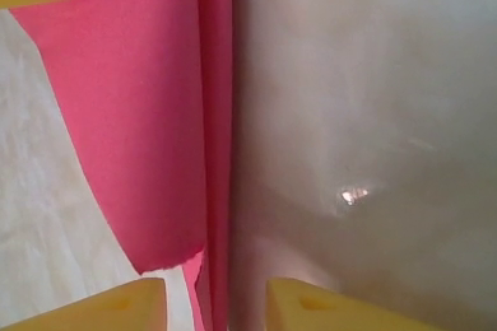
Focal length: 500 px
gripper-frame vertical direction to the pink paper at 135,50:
Up.
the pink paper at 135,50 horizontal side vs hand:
Left.
